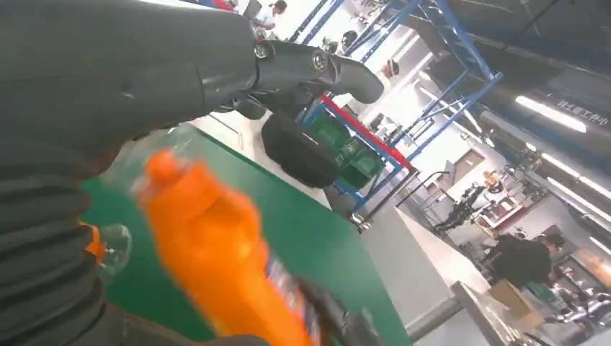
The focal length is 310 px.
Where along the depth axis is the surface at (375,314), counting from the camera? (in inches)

Around 26.4 inches.

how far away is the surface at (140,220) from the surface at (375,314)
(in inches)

Estimated: 20.1 inches.

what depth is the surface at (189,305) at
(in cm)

It's about 37.4 centimetres away.

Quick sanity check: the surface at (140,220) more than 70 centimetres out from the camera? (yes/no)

No

